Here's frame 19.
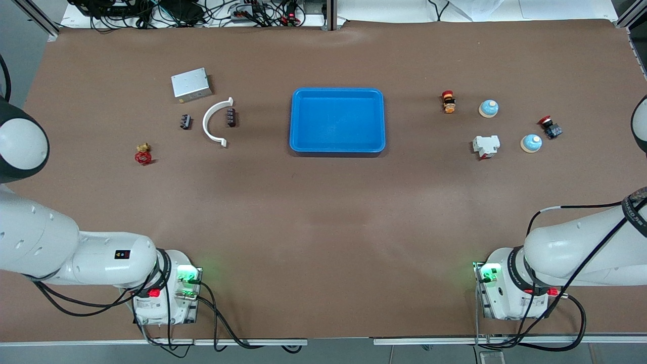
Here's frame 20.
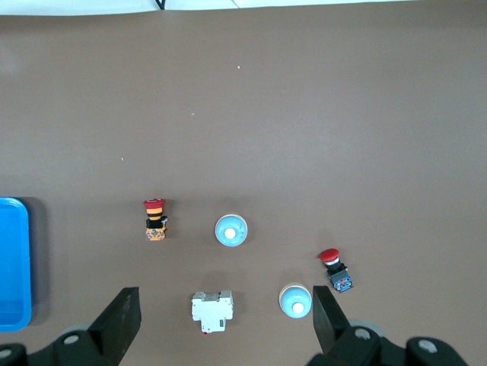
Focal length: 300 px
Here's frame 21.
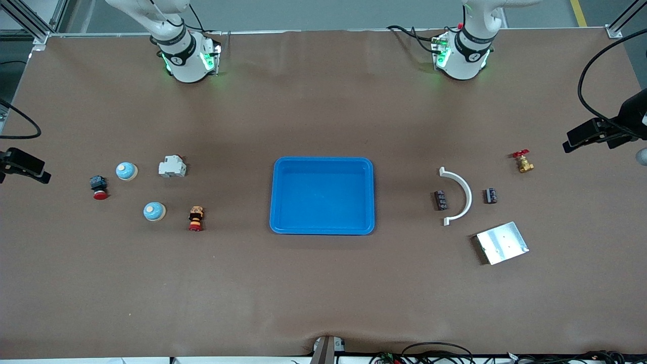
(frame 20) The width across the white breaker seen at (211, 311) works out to 0.079 meters.
